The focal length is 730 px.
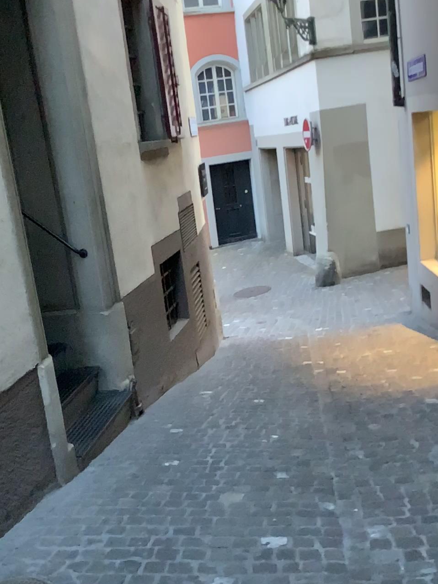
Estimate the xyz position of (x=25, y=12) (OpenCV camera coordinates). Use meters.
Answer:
(-1.21, -1.75, 4.52)

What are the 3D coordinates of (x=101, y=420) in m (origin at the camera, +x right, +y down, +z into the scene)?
(-0.76, 0.83, 4.66)

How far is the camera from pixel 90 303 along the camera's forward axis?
4.92 meters

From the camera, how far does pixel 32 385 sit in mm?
3635

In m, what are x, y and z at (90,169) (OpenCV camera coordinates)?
(-0.86, -0.82, 4.88)

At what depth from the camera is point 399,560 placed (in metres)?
2.76

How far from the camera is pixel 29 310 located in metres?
3.65

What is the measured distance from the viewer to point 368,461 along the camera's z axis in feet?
12.9

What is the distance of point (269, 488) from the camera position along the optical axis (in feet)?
11.9

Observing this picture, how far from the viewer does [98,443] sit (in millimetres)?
4423

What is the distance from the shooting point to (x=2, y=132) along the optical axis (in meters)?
3.63

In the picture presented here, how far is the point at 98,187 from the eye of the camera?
4.95 meters
